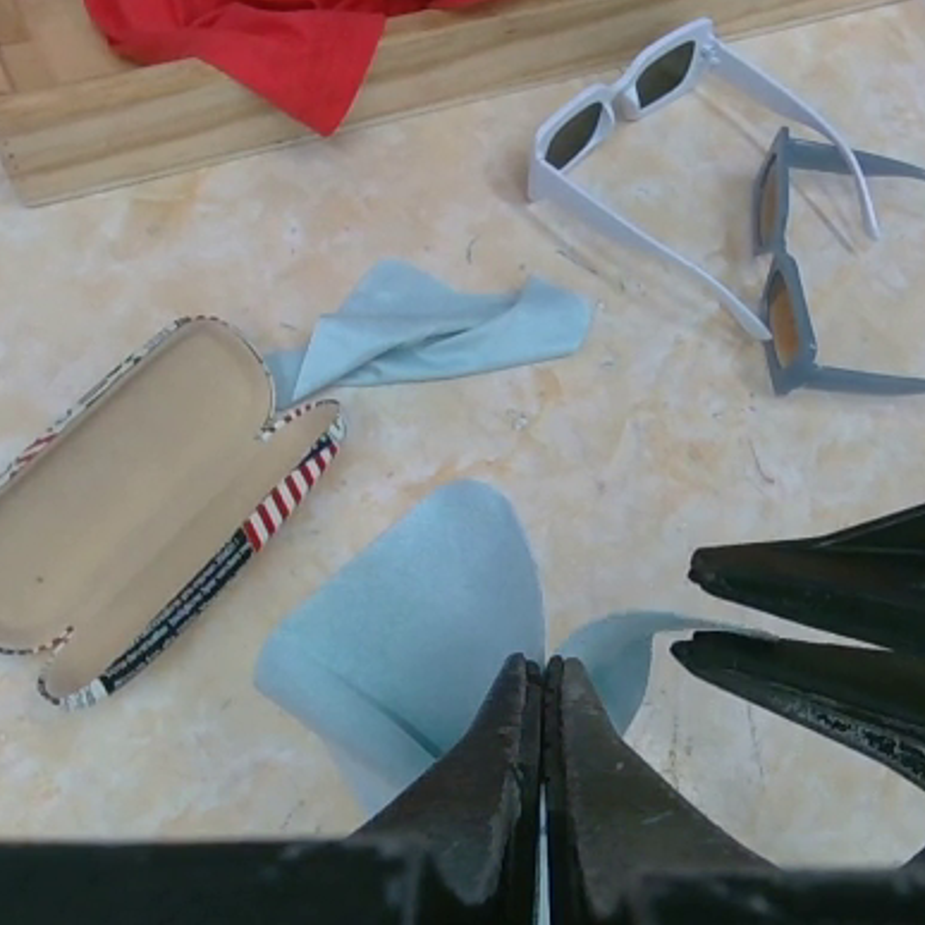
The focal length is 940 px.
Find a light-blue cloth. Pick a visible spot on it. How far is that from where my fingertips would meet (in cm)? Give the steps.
Where the fingertips would meet: pixel (548, 683), depth ≈ 14.9 cm
Light-blue cloth: pixel (405, 328), depth ≈ 42.8 cm
Ahead = object depth - fingertip depth = 42.8 - 14.9 = 27.9 cm
Right of the fingertips ≈ -6.4 cm
Down from the fingertips ≈ -12.7 cm
Total distance = √(ahead² + right² + down²) = √(27.9² + (-6.4)² + (-12.7)²) = 31.3 cm
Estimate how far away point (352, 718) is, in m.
0.171
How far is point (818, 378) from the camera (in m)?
0.461
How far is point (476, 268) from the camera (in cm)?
47.6
